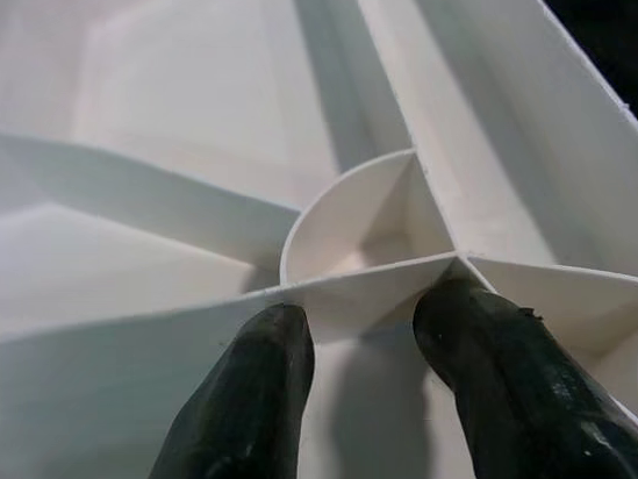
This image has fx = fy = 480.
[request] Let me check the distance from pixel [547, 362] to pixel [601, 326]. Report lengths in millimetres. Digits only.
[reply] 41
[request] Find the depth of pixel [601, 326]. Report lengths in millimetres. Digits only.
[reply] 96
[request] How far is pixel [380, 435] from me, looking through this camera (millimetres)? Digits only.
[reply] 101
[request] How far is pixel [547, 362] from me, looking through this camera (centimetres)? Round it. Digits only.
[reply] 6
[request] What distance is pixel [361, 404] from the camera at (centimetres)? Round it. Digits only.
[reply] 10
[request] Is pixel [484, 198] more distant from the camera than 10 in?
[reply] Nope.
